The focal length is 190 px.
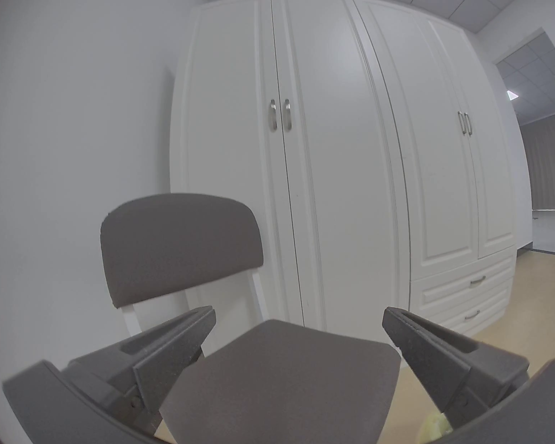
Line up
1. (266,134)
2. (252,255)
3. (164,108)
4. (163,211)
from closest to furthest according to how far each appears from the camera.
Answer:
(163,211)
(252,255)
(266,134)
(164,108)

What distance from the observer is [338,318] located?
22.62 inches

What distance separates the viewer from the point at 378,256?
555mm

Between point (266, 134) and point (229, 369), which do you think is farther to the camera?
point (266, 134)

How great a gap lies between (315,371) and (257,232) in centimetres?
37.7

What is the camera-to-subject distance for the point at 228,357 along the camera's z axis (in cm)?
35.3

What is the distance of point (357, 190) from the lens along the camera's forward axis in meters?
0.549

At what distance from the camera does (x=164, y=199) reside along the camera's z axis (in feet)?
1.203

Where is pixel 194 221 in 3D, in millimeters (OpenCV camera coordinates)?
(-186, -1, 404)

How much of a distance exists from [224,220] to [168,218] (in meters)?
0.139

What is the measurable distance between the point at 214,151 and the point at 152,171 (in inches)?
16.61

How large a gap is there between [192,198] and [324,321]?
0.555 metres

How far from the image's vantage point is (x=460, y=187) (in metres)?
0.517

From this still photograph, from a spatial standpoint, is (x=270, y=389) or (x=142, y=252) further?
(x=142, y=252)

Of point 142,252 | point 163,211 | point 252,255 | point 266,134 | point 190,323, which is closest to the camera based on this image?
point 190,323

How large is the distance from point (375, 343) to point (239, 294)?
42.6 cm

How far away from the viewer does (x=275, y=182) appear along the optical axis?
1.851ft

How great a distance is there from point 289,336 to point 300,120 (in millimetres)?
626

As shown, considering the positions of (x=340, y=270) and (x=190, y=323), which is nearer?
(x=190, y=323)

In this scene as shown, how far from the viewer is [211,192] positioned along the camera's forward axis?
1.896ft

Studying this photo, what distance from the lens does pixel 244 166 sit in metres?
0.567

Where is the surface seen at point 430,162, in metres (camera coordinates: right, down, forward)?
(0.553, -0.221, 0.523)

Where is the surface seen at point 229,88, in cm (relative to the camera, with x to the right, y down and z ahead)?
(-17.9, -46.2, 55.7)
